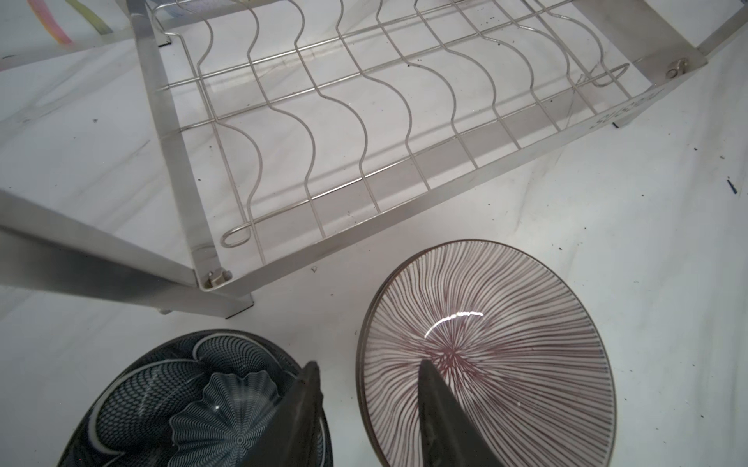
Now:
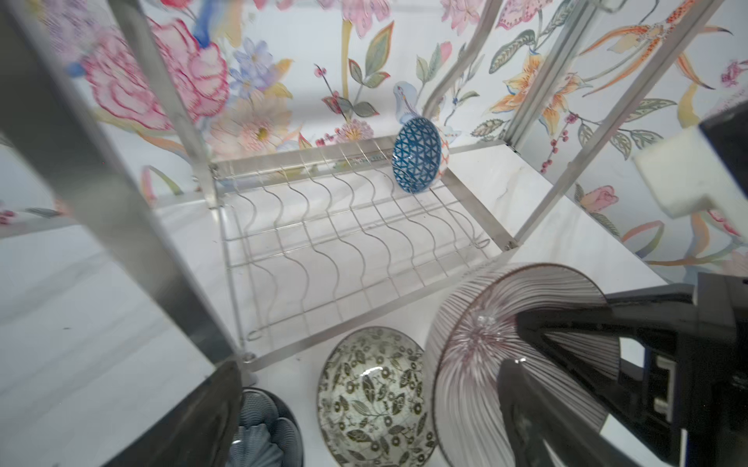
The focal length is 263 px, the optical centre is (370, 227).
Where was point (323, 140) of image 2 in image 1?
out of view
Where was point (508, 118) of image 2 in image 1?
out of view
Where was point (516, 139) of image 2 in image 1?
out of view
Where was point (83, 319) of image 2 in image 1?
out of view
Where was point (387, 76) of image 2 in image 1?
out of view
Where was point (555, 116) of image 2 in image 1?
out of view
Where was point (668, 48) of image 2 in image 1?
out of view
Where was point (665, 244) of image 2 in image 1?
out of view
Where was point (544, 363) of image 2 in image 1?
out of view
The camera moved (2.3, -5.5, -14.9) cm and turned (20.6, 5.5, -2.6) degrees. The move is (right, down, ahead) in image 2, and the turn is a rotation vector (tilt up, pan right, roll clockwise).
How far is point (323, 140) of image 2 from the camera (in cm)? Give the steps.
Same point in image 1: out of view, so can't triangulate
Depth by eye ≈ 51.4 cm
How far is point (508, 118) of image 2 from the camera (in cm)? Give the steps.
Same point in image 1: out of view, so can't triangulate
Depth by eye ≈ 69.5 cm
